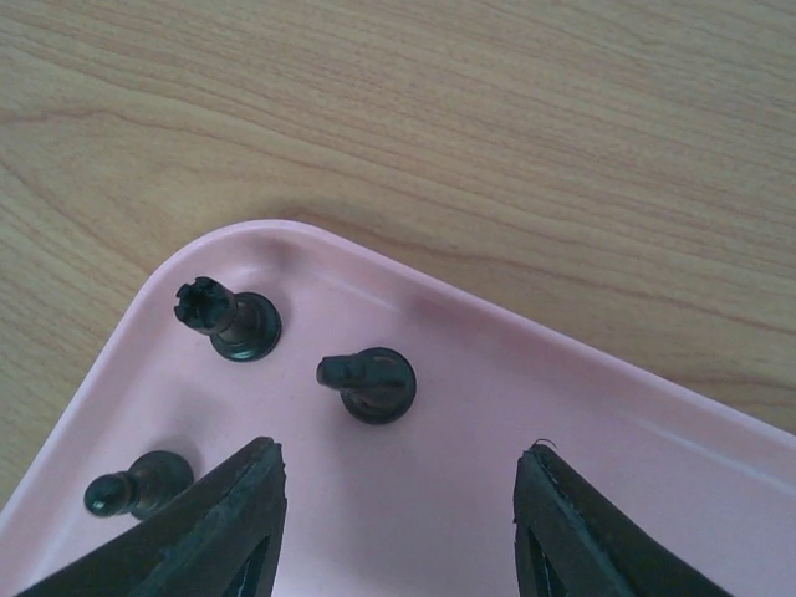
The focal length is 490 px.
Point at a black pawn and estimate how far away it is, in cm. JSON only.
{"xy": [142, 490], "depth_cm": 10.1}
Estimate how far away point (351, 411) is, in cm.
11.2
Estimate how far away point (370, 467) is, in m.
0.11
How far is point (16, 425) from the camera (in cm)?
12.5
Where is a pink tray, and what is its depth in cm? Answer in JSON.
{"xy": [399, 506], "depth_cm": 10.9}
